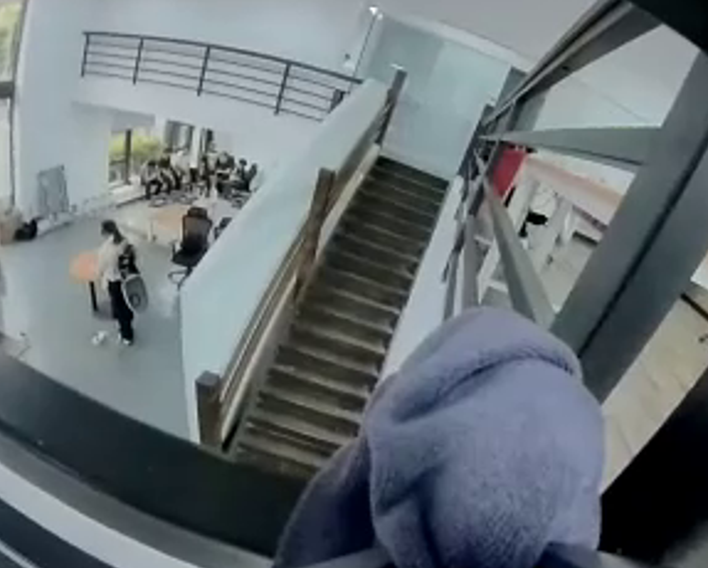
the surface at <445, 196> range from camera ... 5.5 meters
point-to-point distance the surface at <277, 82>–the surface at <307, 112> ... 0.7 meters
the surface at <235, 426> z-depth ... 3.8 meters
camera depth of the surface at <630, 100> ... 4.4 meters
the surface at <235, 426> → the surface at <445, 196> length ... 4.2 meters
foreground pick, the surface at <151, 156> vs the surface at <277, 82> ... the surface at <277, 82>
